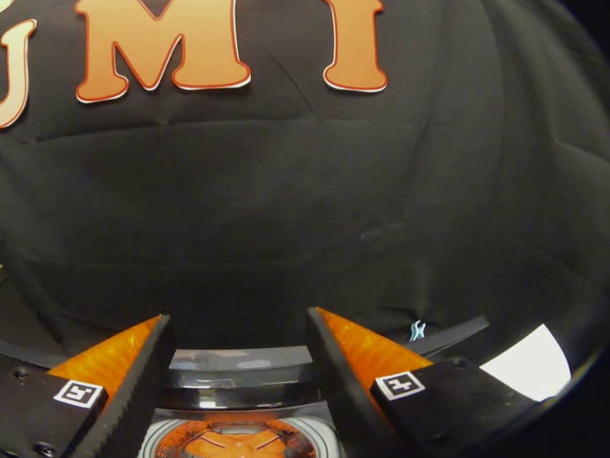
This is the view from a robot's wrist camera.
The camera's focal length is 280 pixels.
1. Give the pixel coordinates of a black cloth wall.
(229, 215)
2. At what distance from the camera does the surface at (375, 267) appear (inches)? Just the number.
33.2
3. Compute the depth of the surface at (452, 183) in camera coordinates. Report lengths in inches. Just the number.
29.9
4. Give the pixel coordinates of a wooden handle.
No wooden handle in view.
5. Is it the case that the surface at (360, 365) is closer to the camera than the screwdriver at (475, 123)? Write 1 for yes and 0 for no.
No screwdriver in view.
